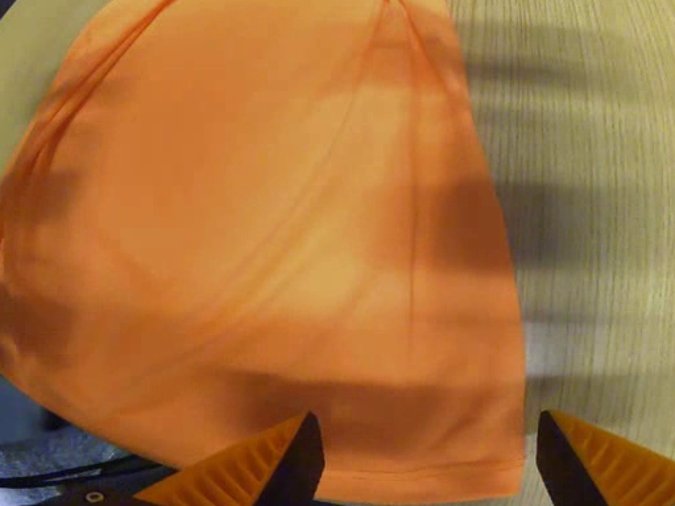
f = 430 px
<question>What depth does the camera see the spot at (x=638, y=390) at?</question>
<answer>0.122m from the camera.</answer>
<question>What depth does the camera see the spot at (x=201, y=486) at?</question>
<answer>0.097m from the camera.</answer>
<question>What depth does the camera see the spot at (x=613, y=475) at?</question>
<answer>0.081m from the camera.</answer>
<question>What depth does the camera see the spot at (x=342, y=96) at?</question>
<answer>0.171m from the camera.</answer>
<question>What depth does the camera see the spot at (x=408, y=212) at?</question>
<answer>0.154m from the camera.</answer>
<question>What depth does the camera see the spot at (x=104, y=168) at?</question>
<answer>0.193m from the camera.</answer>
